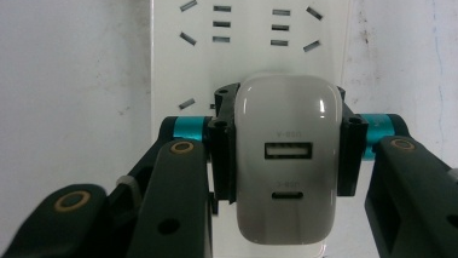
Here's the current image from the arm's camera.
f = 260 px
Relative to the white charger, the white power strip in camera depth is farther.
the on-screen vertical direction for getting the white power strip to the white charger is down
